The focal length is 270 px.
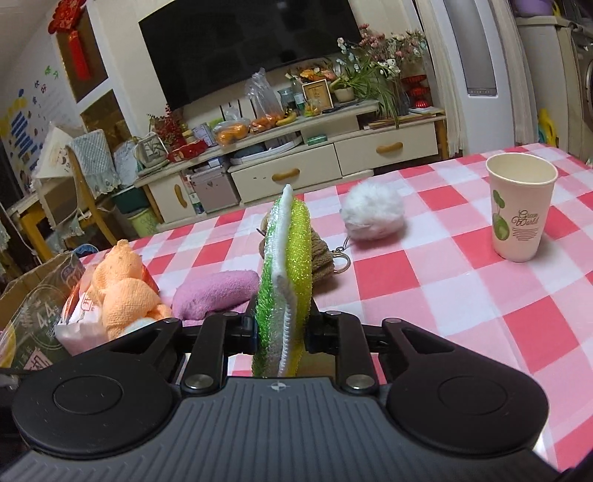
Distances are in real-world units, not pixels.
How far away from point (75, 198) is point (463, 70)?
84.84 inches

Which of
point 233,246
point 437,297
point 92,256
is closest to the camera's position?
point 437,297

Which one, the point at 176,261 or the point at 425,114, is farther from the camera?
the point at 425,114

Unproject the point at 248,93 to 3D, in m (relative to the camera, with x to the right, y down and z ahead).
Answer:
(-0.149, -0.696, 1.233)

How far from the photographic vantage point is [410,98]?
3.821 ft

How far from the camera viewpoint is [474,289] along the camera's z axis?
7.00 inches

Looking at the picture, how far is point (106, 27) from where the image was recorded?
1163 millimetres

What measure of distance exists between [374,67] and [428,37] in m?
0.31

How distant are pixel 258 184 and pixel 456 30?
1178 millimetres

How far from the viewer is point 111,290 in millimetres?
219

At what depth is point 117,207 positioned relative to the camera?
1634 mm

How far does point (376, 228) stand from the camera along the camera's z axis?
265 mm

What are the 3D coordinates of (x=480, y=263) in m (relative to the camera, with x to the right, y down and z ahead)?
(0.173, 0.022, 0.196)

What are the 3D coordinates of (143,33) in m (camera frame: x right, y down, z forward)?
(-0.787, -1.182, 1.156)

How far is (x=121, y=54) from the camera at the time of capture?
127.0 centimetres

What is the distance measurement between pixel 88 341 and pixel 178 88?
1491mm

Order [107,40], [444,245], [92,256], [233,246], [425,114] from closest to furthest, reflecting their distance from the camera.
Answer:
[444,245], [233,246], [92,256], [425,114], [107,40]

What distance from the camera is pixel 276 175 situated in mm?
1268

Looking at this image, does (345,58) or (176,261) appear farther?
(345,58)

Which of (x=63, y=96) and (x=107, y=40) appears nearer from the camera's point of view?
(x=107, y=40)

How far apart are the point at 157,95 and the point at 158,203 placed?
657 millimetres

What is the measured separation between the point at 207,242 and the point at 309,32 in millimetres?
1255

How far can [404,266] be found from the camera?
232mm
